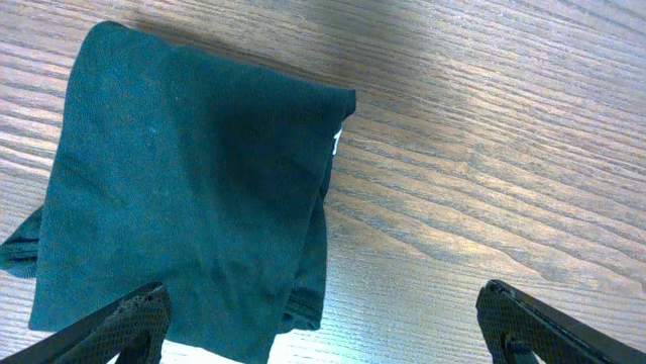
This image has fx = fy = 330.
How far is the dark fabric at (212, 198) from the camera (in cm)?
18.0
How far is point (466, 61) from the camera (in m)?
0.23
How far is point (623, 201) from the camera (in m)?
0.24
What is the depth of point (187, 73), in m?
0.17
